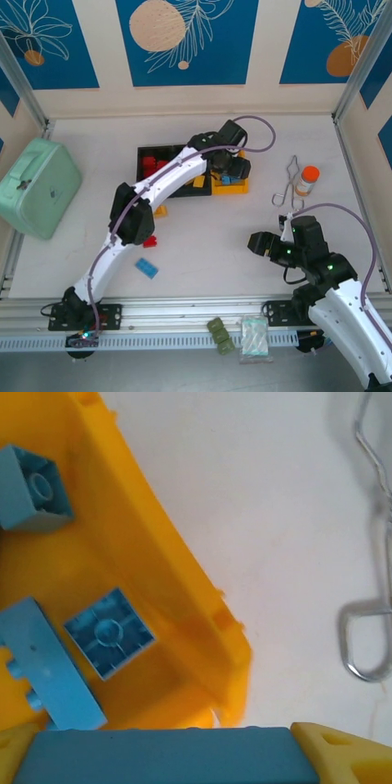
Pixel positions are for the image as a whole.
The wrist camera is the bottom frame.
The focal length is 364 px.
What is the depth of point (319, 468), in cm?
22.8
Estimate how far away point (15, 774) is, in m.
0.08
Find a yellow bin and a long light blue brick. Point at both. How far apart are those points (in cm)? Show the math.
Yellow bin: pixel (170, 565), depth ≈ 12.5 cm
Long light blue brick: pixel (160, 764), depth ≈ 7.5 cm
Difference in the image plane ≈ 4.7 cm
Depth difference = 12.5 − 7.5 = 5.0 cm
Distance = √(difference in the image plane² + depth difference²) = √(4.7² + 5.0²) = 6.9 cm
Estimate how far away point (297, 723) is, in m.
0.09
